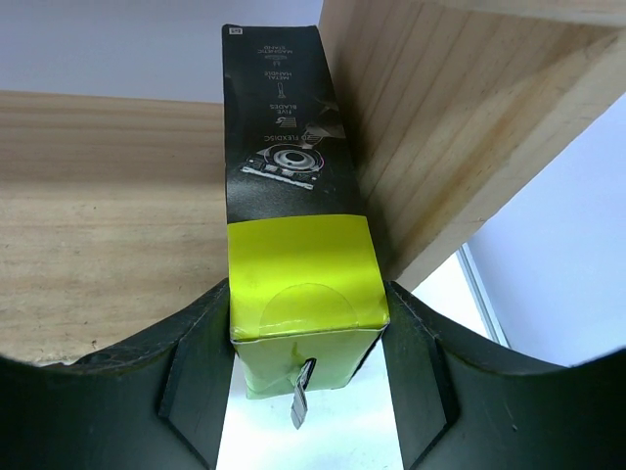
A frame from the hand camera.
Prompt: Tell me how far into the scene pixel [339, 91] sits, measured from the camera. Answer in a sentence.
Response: It's 22.2 cm away.

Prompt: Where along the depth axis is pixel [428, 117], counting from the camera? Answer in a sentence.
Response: It's about 12.9 cm away.

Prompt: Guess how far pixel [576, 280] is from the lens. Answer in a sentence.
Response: It's 43.4 cm away.

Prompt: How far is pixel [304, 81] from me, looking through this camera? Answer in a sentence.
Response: Pixel [304, 81] sits about 18.2 cm away.

